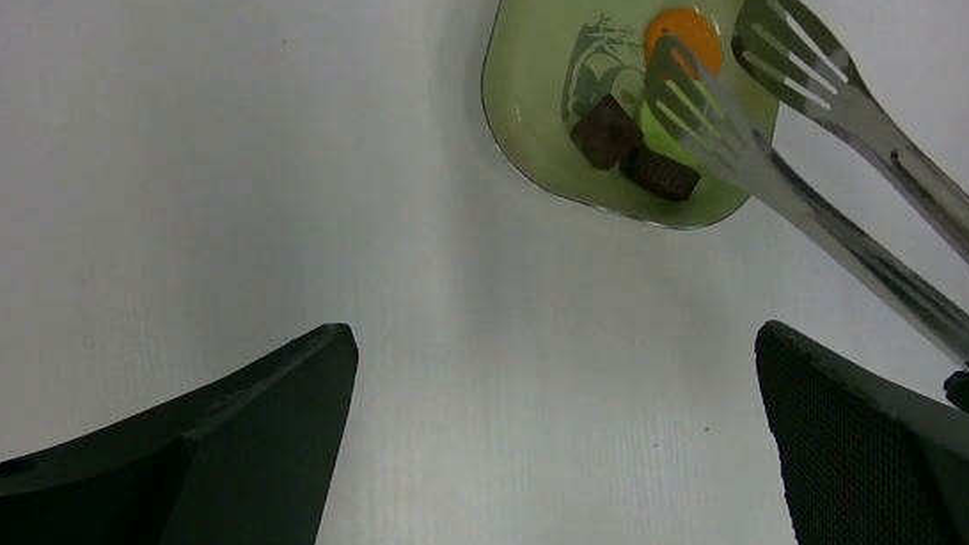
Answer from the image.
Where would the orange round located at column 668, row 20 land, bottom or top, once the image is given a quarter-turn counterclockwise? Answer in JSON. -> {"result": "top"}
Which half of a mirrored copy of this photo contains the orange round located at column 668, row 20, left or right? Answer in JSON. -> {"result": "left"}
